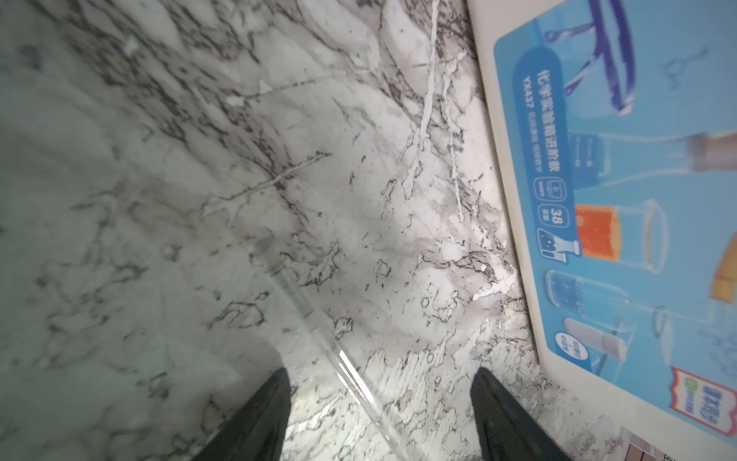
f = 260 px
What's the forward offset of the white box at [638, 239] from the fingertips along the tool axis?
30 mm

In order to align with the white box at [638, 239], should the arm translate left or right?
Right

